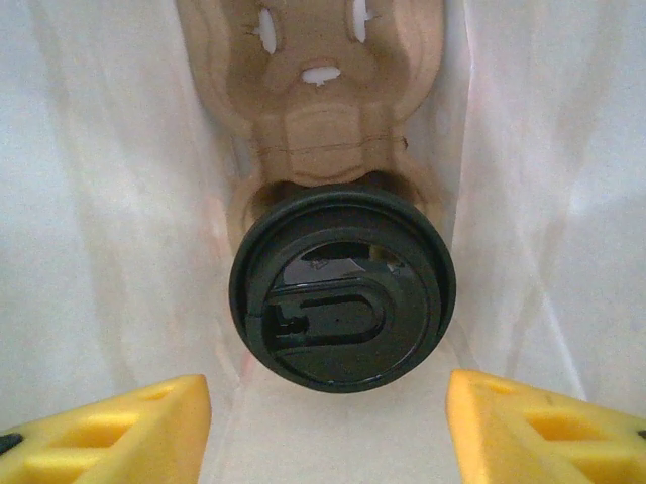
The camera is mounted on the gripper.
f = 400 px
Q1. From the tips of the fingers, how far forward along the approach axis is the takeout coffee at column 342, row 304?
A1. Around 5.4 centimeters.

